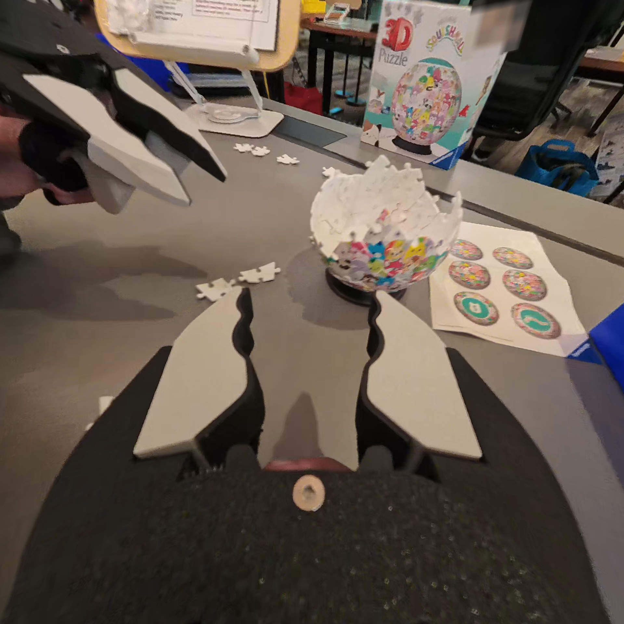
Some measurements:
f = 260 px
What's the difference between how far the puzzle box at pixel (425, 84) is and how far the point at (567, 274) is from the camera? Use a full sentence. From the camera, the puzzle box at pixel (425, 84) is more distant than the point at (567, 274) by 0.116 metres.
